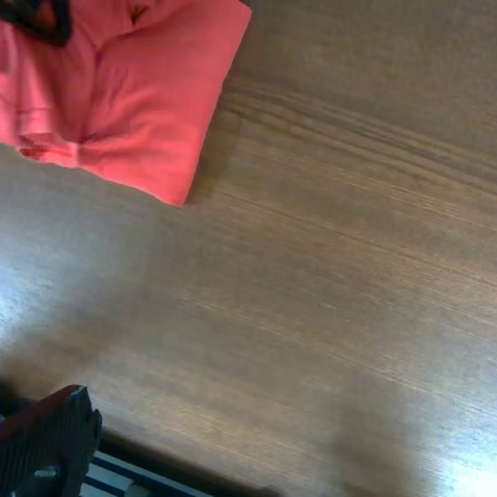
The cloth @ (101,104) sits 37 cm from the gripper's fingertips.
